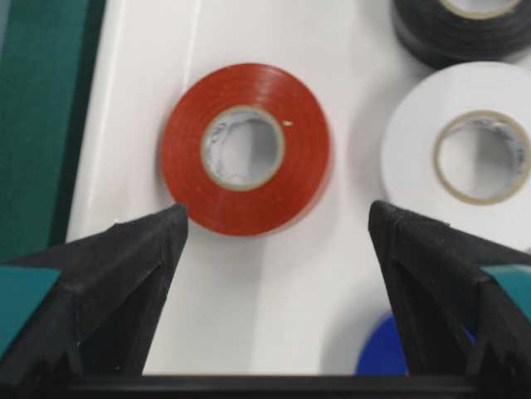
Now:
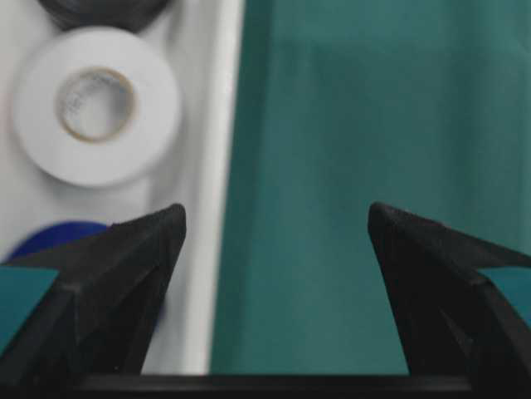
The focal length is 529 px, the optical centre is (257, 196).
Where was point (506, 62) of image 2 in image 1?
out of view
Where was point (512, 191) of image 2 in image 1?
out of view
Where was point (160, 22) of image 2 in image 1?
out of view
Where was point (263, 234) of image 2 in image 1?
out of view
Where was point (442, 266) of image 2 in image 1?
on the gripper
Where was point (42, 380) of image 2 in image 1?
on the gripper
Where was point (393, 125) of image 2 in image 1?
out of view
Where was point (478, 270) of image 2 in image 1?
on the gripper
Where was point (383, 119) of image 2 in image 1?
out of view
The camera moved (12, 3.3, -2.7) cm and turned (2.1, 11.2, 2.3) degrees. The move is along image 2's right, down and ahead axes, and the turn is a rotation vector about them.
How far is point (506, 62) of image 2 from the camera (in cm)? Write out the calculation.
Match in image 1: out of view, so can't triangulate
Depth: about 26.5 cm
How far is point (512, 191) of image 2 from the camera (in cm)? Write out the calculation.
Match in image 1: out of view, so can't triangulate
Depth: about 25.6 cm
